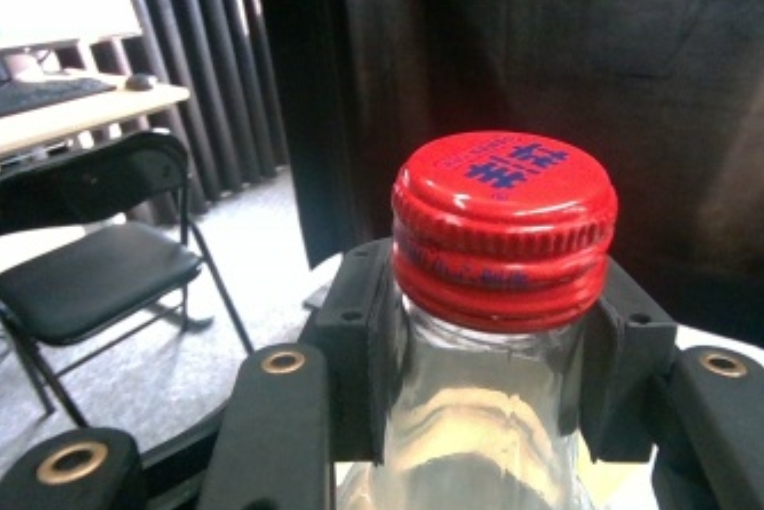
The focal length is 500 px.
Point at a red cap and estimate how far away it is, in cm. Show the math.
Location: (504, 202)
Edge pixels: (394, 233), (611, 233)
Apparent span = 611 - 394 = 217 px
True span ≈ 3.3 cm
Depth = focal length × true span / apparent span = 500 × 3.3 / 217 = 7.6 cm
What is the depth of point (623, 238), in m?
1.308
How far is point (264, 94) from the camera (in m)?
2.399
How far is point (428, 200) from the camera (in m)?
0.073
